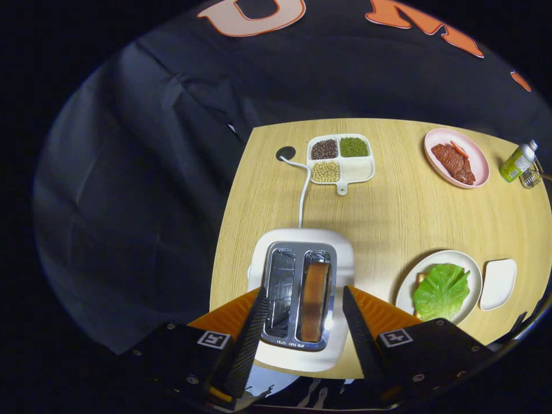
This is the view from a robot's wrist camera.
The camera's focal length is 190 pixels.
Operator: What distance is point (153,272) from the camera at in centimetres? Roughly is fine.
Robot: 59
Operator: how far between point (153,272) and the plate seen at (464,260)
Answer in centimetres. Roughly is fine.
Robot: 96
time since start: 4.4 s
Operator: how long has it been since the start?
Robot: it's been 4.4 seconds since the start.
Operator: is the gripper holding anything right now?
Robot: no, its jaws look open and empty, with one on each side of the toaster.
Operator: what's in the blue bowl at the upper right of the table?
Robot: the bowl's pink, and it has reddish-brown food in it
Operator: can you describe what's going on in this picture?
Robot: a gripper with two orange and black fingers is over a light wooden table, seen through a wide round lens. on the table there's a toaster, a divided dish with beans or grains, a pink bowl with reddish food and a plate with a green leaf on it. dark fabric surrounds the table, with big orange letters at the top.
